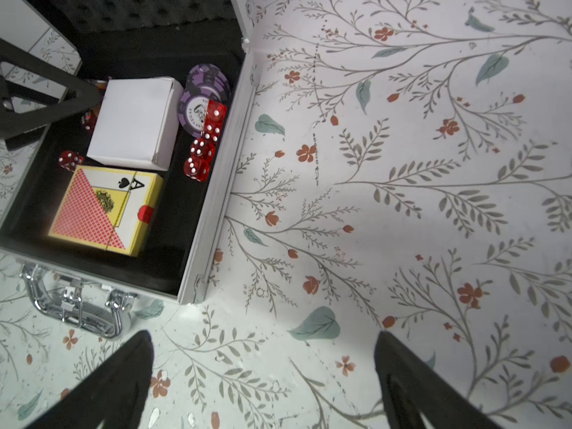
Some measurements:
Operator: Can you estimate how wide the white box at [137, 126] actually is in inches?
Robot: 3.0 inches
